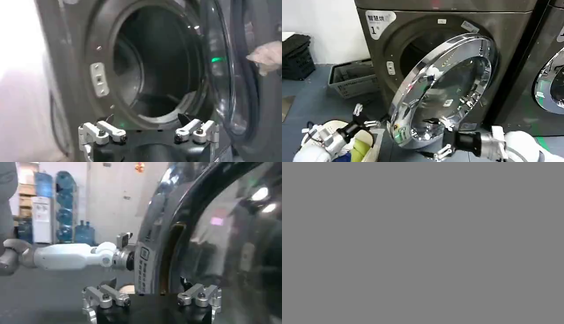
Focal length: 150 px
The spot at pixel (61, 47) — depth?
333mm.
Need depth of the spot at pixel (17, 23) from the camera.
Close to 916mm.
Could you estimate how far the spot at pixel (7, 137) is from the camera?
Roughly 841mm from the viewpoint.
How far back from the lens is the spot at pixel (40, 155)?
937mm from the camera.
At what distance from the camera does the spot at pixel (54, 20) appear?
Estimated at 327mm.
